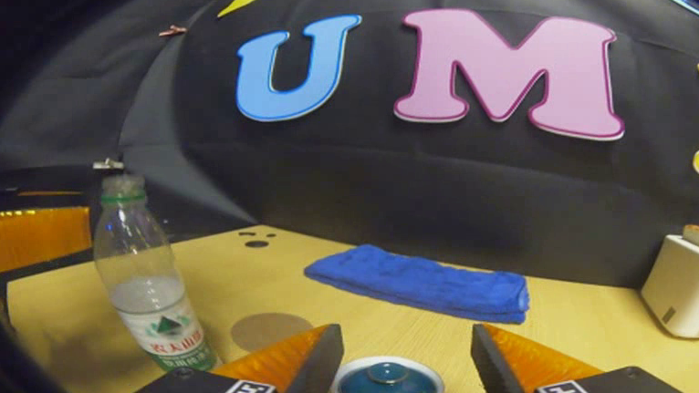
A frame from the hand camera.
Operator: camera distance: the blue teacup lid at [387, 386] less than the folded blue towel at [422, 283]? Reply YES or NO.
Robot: YES
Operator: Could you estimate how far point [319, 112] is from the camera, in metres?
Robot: 0.618 m
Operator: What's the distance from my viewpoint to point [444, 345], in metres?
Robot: 0.284 m
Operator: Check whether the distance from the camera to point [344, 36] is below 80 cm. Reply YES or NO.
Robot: YES
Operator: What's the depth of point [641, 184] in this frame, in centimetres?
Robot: 31.3 cm
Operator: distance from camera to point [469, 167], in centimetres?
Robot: 48.7 cm
